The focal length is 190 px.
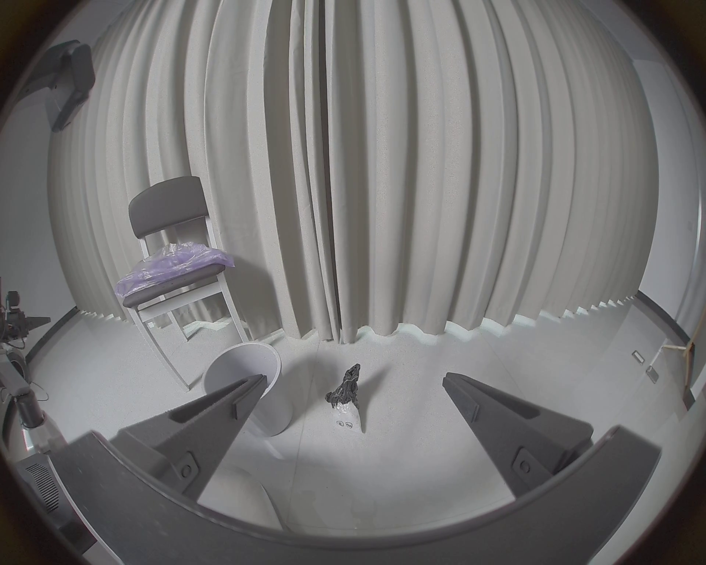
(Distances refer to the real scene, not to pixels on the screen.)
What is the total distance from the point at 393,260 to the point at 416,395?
48.7 centimetres

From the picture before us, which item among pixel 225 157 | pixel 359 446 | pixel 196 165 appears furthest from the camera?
pixel 196 165

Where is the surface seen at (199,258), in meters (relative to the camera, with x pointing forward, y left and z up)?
(0.533, 0.516, 0.085)

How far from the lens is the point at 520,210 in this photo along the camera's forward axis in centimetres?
57.9

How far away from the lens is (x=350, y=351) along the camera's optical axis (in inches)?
31.21

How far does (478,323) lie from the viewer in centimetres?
81.3

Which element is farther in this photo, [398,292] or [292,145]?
[398,292]

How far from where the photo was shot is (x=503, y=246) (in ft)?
2.148

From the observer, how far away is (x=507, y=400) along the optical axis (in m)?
0.051

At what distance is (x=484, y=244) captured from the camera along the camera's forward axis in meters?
0.645

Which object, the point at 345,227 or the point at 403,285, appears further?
the point at 403,285

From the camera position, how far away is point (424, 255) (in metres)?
0.706

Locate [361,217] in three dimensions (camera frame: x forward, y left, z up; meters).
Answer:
(0.671, -0.033, 0.239)

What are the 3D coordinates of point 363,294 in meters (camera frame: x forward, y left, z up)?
(0.812, -0.048, -0.047)

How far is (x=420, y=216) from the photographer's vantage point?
66.0 centimetres

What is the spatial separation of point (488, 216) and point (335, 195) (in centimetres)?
56.1

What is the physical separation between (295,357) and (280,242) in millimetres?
479

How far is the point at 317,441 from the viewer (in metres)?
0.455

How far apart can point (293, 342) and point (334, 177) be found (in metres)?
0.712

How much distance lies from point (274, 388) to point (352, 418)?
0.257 m

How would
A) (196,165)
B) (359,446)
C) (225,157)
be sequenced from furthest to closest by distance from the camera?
1. (196,165)
2. (225,157)
3. (359,446)

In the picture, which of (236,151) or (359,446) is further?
(236,151)

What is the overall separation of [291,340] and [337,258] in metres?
0.480
